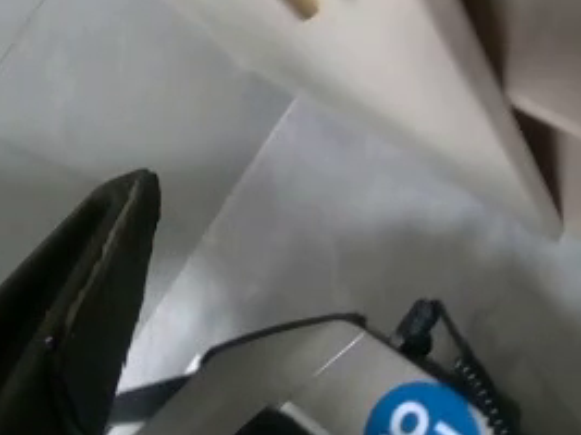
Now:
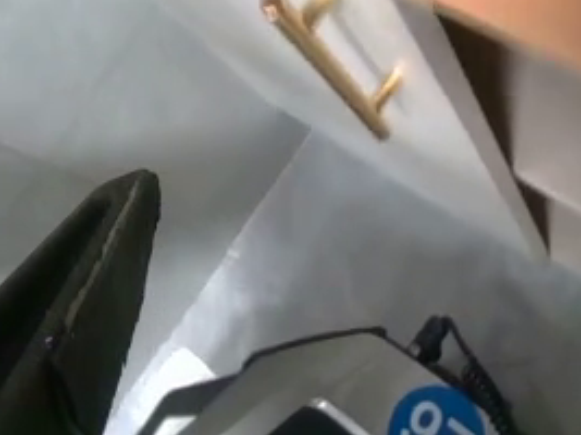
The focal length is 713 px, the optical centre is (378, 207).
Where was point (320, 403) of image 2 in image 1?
[284, 405]
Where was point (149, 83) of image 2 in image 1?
[86, 32]
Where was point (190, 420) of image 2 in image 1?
[138, 427]
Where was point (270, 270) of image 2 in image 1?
[248, 258]
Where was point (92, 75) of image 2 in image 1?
[11, 17]
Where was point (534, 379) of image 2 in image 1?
[545, 375]
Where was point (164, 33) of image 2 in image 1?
out of view
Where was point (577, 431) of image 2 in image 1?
out of view
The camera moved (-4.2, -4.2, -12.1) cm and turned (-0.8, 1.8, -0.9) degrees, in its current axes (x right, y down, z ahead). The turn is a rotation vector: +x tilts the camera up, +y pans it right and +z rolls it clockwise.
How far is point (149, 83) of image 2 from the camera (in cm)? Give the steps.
Match in image 1: (86, 32)
Lens distortion: small
Corrected for the turn = (86, 32) rotated by (0.8, -1.8, 0.9) degrees = (61, 14)
Shift in x = 61 − 149 = -88 px
Pixels from centre = 61 − 378 = -317 px
Depth = (focal length × move right − pixels from centre × move ahead) ÷ shift = (713 × (-4.2) − (-317) × (-12.1)) ÷ (-88) = (-2994.6 − 3835.7) ÷ (-88) = -6830.3 ÷ (-88) = 77.6 cm
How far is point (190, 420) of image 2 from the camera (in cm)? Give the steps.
Match in image 1: (138, 427)
Lens distortion: small
Corrected for the turn = (138, 427) rotated by (0.8, -1.8, 0.9) degrees = (110, 415)
Shift in x = 110 − 190 = -80 px
Pixels from centre = 110 − 378 = -268 px
Depth = (focal length × move right − pixels from centre × move ahead) ÷ shift = (713 × (-4.2) − (-268) × (-12.1)) ÷ (-80) = (-2994.6 − 3242.8) ÷ (-80) = -6237.4 ÷ (-80) = 78.0 cm
